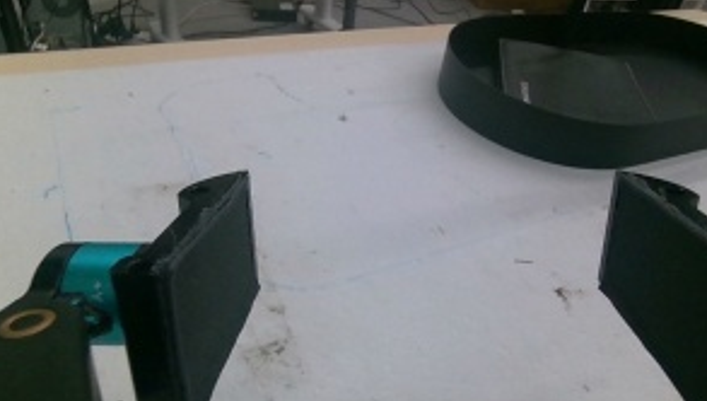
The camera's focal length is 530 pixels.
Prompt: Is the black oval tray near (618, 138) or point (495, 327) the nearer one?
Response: Point (495, 327).

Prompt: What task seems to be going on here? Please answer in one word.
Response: Manipulation

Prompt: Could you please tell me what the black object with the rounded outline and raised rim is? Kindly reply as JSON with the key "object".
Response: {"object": "tray"}

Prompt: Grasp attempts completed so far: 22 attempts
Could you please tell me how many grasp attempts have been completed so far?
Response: So far, 22 grasp attempts have been completed.

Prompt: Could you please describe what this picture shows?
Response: Two dark gripper fingers are held open over a white, marked-up tabletop, with a black rounded tray holding a flat dark item at the upper right and cluttered equipment and cables in the background.

